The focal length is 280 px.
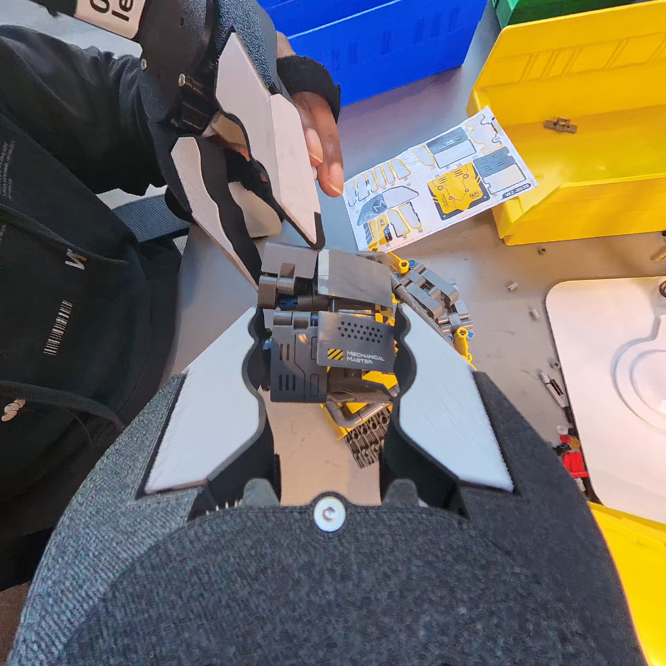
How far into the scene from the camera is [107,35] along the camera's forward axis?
1.72 metres

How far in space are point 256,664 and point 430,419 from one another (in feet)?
0.18

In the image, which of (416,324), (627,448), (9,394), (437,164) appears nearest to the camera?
(416,324)

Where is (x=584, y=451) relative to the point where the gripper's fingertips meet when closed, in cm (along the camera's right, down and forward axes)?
(22.9, 12.3, 10.2)

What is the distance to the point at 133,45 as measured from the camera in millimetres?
1482

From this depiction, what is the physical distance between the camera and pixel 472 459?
6.5 cm

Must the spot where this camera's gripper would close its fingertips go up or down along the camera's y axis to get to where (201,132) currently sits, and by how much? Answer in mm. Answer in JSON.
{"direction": "up", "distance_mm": 105}

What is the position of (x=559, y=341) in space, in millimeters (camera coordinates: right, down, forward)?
(232, 9, 286)

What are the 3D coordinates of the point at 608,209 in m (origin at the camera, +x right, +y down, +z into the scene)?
(0.261, -0.117, 0.265)

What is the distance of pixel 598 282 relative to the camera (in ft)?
0.98

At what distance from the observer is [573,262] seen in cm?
31.3

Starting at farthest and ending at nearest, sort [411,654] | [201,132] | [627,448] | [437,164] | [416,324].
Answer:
[437,164] → [627,448] → [201,132] → [416,324] → [411,654]

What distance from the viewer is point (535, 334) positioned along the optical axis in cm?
29.4

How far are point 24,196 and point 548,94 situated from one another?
56.8cm

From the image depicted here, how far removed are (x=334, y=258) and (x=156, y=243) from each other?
475 millimetres

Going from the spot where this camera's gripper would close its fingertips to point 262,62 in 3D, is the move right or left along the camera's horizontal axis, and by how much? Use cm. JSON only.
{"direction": "left", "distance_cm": 3.0}

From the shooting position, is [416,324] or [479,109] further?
[479,109]

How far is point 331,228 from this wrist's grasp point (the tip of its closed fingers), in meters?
0.24

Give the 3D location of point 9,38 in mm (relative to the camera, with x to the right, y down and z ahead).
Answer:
(-297, -271, 257)

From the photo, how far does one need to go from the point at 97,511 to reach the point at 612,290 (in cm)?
42.5

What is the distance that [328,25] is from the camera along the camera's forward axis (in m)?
0.33

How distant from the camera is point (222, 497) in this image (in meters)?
0.07

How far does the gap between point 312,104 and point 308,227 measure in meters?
0.07

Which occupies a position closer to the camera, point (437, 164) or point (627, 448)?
point (627, 448)

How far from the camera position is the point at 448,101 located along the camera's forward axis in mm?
406

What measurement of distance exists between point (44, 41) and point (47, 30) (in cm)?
293.5

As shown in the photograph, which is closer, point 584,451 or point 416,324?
point 416,324
